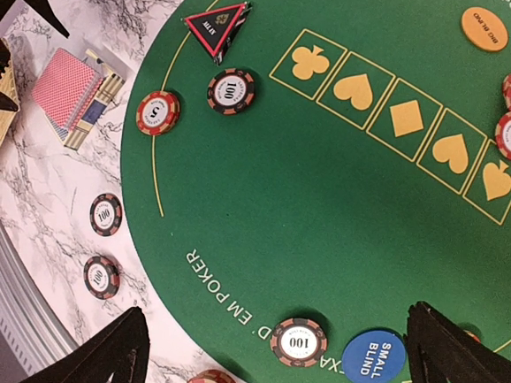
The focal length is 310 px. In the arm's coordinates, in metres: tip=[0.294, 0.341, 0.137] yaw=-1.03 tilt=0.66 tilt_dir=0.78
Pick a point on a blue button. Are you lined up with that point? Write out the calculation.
Blue button: at (374, 357)
Where the gripper would land if lowered straight down: (307, 275)
Error right in the picture ≈ 0.051 m
Error up in the picture ≈ -0.067 m
Picture right, in the arm's axes = (cos(yaw), sin(yaw)) = (cos(-1.03), sin(-1.03)) = (0.515, -0.857)
Picture up, in the arm's axes = (-sin(yaw), cos(yaw)) = (0.857, 0.515)
Move = error right × picture right + error up × picture up = 0.051 × (0.515, -0.857) + (-0.067) × (0.857, 0.515) = (-0.031, -0.078) m
Target = tip + move = (0.294, 0.341) + (-0.031, -0.078) = (0.263, 0.263) m
Distance to move = √((-0.031)² + (-0.078)²) = 0.084 m
Lined up (within 0.02 m)? 0.084 ≥ 0.02, so no
